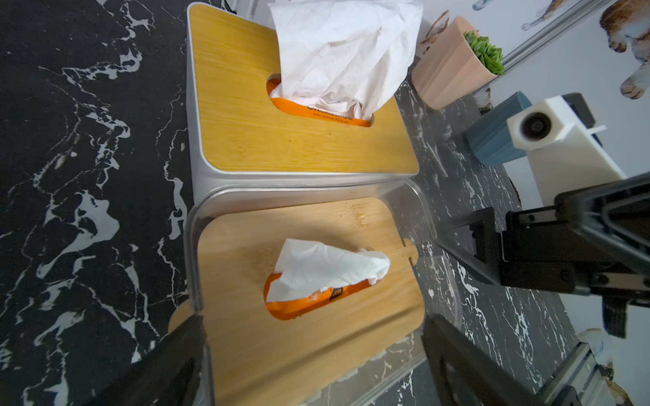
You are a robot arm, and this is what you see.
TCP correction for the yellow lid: left 4.0 cm, then up 5.3 cm
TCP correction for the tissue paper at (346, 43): right 2.0 cm, then up 10.7 cm
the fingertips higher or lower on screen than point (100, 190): lower
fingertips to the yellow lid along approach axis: 8.7 cm
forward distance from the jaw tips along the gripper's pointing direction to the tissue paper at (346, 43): 12.6 cm
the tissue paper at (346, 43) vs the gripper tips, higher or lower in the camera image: higher
